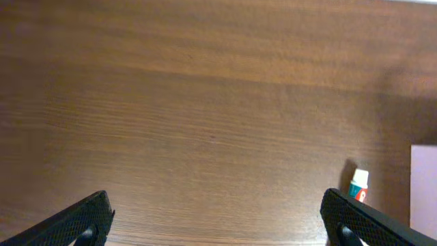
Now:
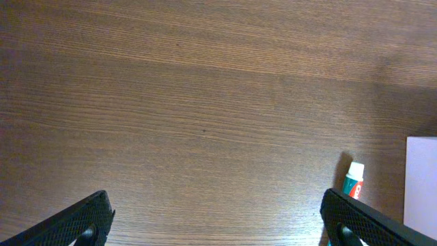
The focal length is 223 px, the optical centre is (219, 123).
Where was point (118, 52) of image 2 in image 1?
[134, 62]
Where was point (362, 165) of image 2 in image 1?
[367, 172]
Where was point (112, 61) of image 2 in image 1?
[128, 70]
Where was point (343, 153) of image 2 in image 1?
[348, 160]
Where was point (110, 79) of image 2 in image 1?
[126, 87]
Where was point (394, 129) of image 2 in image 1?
[397, 137]
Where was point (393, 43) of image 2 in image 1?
[395, 55]
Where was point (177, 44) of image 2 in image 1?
[189, 55]
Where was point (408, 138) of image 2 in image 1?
[412, 146]
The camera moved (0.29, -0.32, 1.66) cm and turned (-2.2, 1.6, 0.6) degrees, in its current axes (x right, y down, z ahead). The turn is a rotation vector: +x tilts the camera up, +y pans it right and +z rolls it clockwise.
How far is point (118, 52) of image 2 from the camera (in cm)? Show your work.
Same point in image 1: (134, 62)
Lens distortion: small
Without the rotation = (134, 62) rotated by (2.2, -1.6, -0.6) degrees = (125, 53)
Parallax in x = 125 − 118 = 7 px, too small to triangulate
Depth by eye ≈ 31.2 cm
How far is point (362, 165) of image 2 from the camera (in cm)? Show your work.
Same point in image 1: (367, 172)
Lens distortion: small
Without the rotation = (367, 172) rotated by (2.2, -1.6, -0.6) degrees = (358, 161)
Parallax in x = 358 − 362 = -4 px, too small to triangulate
Depth by eye ≈ 31.7 cm
